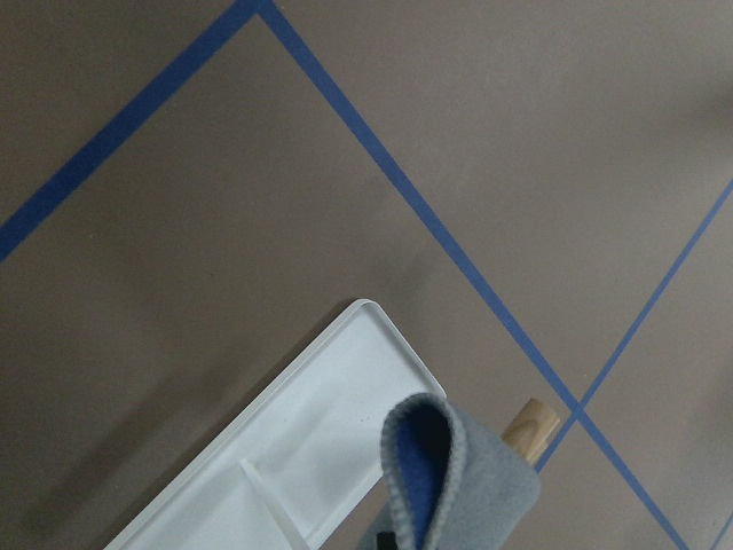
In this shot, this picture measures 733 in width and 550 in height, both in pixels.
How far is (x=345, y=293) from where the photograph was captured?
32.4 cm

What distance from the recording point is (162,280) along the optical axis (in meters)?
0.269

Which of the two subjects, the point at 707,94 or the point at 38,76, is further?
the point at 707,94

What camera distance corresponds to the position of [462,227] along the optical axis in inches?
14.17

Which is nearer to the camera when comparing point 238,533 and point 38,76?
point 38,76

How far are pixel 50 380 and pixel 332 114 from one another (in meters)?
0.197

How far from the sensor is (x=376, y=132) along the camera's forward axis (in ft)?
1.026

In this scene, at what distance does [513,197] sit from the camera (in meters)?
0.378

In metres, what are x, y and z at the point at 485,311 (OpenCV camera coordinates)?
(0.085, 0.024, 0.386)

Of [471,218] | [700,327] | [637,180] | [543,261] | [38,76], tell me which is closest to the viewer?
[38,76]

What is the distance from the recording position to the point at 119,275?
10.15 inches

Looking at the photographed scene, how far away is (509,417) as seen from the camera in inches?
16.65

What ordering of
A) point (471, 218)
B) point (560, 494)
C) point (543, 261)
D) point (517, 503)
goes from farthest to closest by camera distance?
1. point (560, 494)
2. point (543, 261)
3. point (471, 218)
4. point (517, 503)

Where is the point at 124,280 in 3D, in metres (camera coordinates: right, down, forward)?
(-0.118, 0.001, 0.260)

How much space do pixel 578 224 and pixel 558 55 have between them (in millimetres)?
126

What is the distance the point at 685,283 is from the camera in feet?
1.681

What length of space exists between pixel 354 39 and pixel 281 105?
5.8cm

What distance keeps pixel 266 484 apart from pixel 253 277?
0.127 m

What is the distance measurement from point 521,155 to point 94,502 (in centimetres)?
33.5

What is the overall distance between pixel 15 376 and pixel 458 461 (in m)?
0.210

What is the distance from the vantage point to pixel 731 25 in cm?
46.6

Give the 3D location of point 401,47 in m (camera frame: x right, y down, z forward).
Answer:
(0.020, -0.134, 0.310)

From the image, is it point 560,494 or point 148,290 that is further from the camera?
point 560,494
